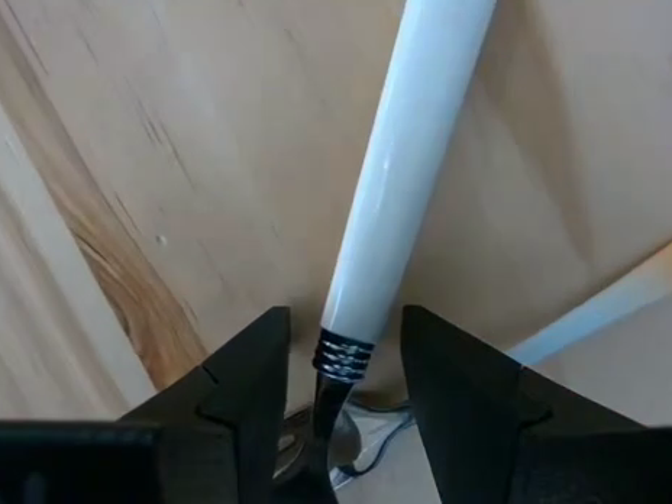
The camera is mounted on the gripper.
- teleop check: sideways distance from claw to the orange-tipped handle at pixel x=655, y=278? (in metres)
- 0.065 m right
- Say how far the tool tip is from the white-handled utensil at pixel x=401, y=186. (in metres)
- around 0.037 m
